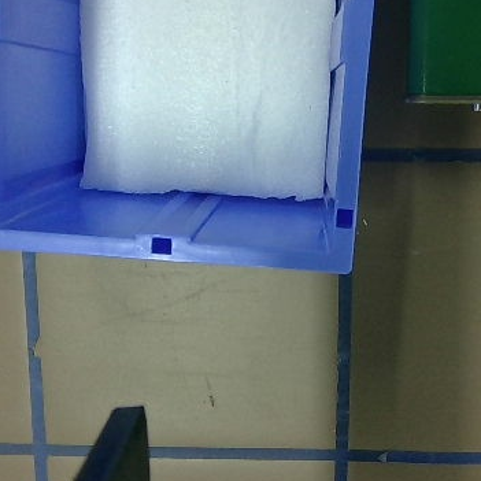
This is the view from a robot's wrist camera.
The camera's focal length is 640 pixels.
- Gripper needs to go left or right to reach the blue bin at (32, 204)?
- left
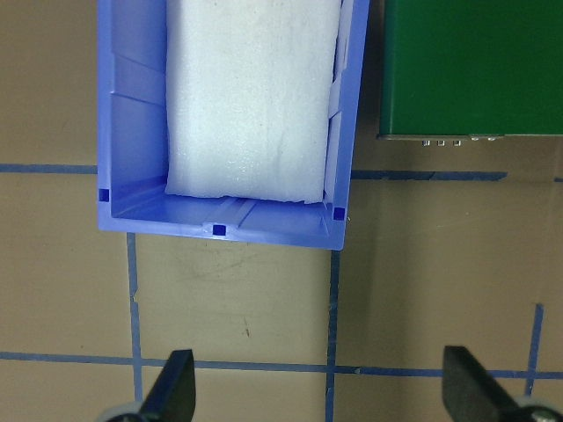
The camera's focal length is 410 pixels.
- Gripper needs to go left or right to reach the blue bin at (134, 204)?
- left
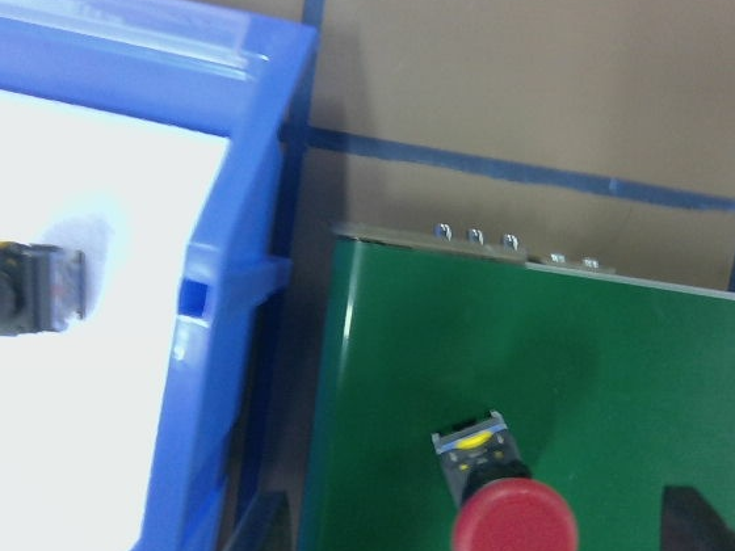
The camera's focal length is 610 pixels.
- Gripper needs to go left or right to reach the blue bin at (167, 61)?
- left
